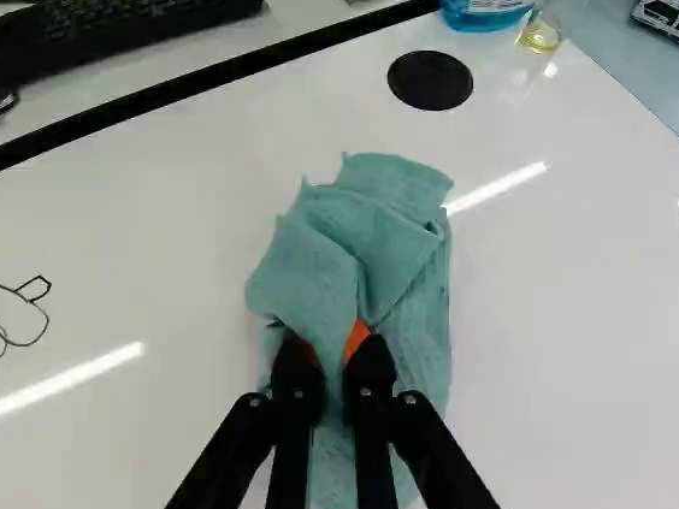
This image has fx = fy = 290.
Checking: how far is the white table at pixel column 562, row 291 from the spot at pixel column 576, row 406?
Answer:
8.5 cm
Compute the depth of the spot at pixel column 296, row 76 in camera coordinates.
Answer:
32.6 cm
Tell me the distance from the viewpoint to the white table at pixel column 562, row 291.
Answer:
23.1 cm
